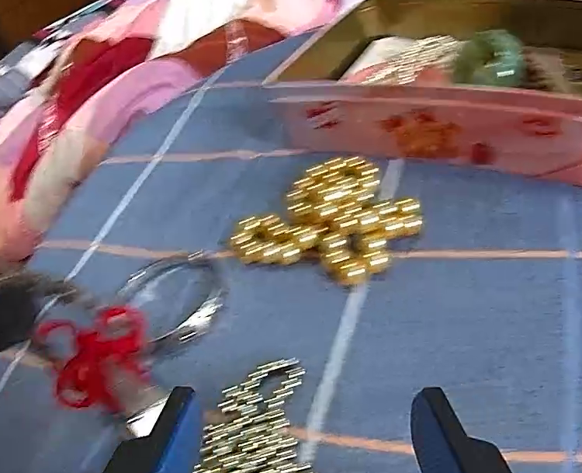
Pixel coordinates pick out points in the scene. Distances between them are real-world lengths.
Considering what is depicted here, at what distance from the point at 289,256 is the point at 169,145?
17.6 centimetres

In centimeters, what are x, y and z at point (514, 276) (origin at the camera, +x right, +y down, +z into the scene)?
(9.1, 1.5, 17.9)

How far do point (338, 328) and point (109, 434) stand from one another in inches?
4.36

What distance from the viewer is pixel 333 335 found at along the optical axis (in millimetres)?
191

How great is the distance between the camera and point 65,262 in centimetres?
29.1

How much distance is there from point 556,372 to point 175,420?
127mm

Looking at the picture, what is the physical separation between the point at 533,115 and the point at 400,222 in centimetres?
8.0

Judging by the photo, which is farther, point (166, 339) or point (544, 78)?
point (544, 78)

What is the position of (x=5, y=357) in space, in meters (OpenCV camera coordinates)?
(-0.171, 0.069, 0.241)

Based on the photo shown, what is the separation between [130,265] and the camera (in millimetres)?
270

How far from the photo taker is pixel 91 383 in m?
0.17

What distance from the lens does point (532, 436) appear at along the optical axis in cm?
13.1

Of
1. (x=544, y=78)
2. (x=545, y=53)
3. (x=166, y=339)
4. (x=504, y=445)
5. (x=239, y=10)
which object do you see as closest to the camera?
(x=504, y=445)

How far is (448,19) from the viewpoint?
0.32 m

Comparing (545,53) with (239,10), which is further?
(239,10)

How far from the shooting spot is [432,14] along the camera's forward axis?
32.8 centimetres

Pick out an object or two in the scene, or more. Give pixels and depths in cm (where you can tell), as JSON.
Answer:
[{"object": "small gold bead chain", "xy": [250, 458]}, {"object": "red tassel", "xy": [95, 357], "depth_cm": 17.2}]

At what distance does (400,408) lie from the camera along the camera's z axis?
157 millimetres
